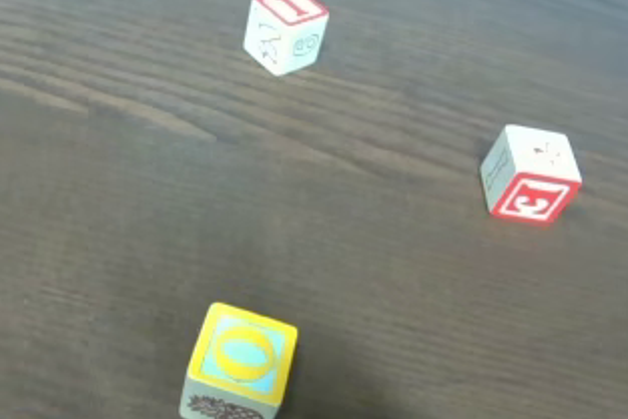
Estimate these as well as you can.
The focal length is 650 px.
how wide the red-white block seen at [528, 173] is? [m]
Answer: Close to 0.045 meters.
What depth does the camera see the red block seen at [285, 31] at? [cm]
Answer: 32.3 centimeters from the camera.
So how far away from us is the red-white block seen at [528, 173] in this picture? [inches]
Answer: 11.0 inches, roughly.
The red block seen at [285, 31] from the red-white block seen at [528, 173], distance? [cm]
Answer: My estimate is 13.3 centimeters.
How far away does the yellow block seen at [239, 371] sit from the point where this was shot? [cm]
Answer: That's 20.1 centimeters.
